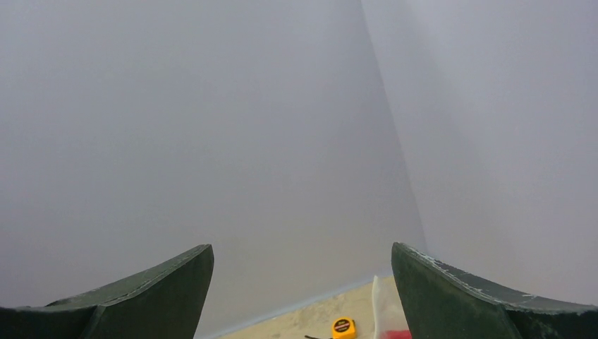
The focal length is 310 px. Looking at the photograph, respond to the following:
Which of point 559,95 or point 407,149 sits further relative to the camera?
point 407,149

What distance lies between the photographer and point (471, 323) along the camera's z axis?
7.4cm

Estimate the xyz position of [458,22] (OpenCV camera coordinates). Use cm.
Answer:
(21.2, -20.7, 41.5)

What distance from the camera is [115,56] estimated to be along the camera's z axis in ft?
2.27

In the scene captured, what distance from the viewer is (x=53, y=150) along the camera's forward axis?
730 mm

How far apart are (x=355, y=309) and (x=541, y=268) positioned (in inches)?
19.25

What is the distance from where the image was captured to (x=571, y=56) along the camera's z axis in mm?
283

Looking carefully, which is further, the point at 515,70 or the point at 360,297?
the point at 360,297

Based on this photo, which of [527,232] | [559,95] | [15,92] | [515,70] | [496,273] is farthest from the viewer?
[15,92]

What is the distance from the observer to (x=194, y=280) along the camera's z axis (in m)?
0.12

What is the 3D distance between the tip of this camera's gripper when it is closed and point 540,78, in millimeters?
338

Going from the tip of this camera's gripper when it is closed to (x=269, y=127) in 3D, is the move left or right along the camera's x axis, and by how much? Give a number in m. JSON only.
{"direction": "left", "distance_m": 0.084}

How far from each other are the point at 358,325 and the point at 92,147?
78.3 cm

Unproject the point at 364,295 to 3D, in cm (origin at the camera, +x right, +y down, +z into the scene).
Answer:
(16.5, 33.3, 83.4)

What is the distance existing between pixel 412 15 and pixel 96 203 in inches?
32.74

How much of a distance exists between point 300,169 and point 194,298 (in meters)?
0.68

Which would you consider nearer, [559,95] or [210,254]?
[210,254]

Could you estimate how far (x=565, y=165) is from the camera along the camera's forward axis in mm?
326

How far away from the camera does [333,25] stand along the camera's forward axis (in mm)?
717

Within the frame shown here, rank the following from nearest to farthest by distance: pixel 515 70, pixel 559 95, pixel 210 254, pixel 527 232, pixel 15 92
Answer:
pixel 210 254, pixel 559 95, pixel 515 70, pixel 527 232, pixel 15 92

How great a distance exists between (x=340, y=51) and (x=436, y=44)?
0.29 meters

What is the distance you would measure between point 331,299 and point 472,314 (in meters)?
0.85

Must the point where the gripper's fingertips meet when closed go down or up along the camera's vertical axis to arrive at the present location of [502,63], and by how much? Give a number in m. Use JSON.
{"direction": "up", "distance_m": 0.168}

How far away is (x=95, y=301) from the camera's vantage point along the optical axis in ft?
0.23

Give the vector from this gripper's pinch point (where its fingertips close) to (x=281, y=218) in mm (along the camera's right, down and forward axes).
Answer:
(-59, 85, 678)

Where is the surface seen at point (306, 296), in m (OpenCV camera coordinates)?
(0.006, 0.360, 0.890)

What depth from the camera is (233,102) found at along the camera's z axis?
0.74m
